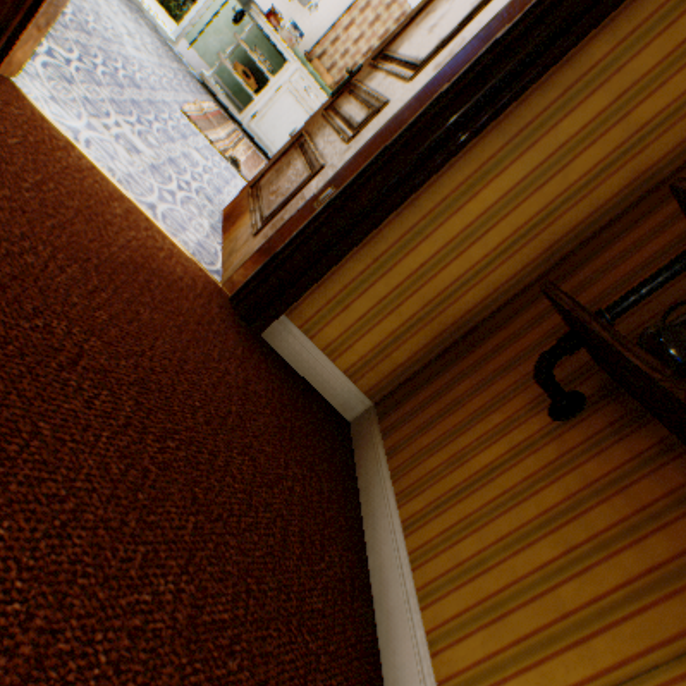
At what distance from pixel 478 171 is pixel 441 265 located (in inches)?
16.2

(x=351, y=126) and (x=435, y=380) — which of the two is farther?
(x=351, y=126)

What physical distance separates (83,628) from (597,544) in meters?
1.22

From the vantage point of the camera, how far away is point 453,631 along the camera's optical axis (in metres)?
1.48

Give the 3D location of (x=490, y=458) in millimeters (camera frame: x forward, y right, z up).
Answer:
(1917, 511, -411)

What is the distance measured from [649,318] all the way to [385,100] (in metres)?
1.49

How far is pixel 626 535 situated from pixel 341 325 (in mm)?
1589

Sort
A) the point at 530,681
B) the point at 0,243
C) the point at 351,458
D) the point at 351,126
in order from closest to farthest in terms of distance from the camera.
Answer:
the point at 530,681 → the point at 0,243 → the point at 351,458 → the point at 351,126

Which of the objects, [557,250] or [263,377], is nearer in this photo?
[263,377]

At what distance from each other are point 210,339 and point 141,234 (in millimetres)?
569

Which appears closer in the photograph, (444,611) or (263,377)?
(444,611)

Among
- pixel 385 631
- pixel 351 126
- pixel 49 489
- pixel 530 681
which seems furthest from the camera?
pixel 351 126

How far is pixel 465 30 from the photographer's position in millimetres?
2512

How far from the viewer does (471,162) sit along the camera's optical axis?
2.44 meters

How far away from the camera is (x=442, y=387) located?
2.49 metres

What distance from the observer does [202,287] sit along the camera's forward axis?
247 centimetres

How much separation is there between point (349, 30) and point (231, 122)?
205 cm

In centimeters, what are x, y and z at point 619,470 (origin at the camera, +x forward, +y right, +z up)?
(152, 75, -36)

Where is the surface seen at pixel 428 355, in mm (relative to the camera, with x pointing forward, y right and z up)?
(2754, 417, -76)

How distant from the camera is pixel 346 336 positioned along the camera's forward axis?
8.83 ft

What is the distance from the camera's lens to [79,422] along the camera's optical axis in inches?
48.8

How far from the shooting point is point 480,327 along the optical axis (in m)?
2.66

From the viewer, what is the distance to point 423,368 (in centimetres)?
275
